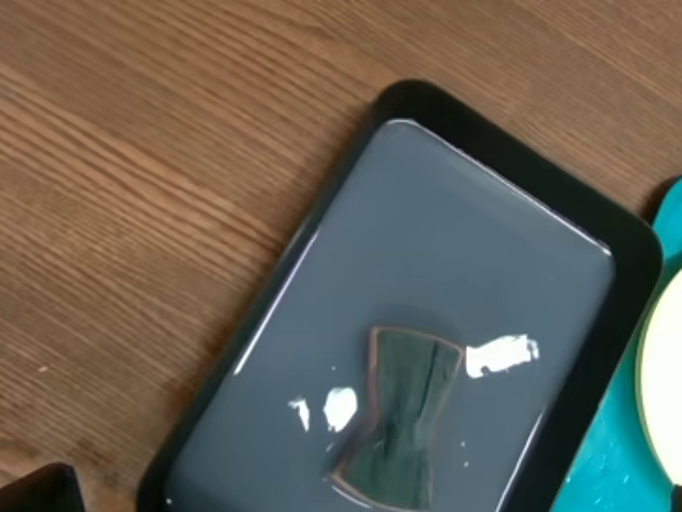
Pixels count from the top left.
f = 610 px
does the camera sit more than 70 cm from the surface at (482, 36)
Reply YES or NO. Answer: NO
What's the range from the camera to the surface at (632, 387)? Answer: about 35.7 cm
The surface at (444, 323) closer than the surface at (602, 42)? Reply YES or NO. Answer: YES
how far apart the surface at (542, 471) and the surface at (482, 36) Answer: about 26.8 cm
I want to know how far the surface at (602, 42) is from the surface at (444, 323). Answer: about 22.2 cm
Taking depth into account, what's the distance between the surface at (351, 177) and the surface at (632, 387)? Answer: about 21.3 cm
Give the depth of the surface at (351, 177) relative to the camera. Answer: about 35.6 cm
Estimate the distance between the camera and the surface at (30, 396). Answer: about 31.7 cm
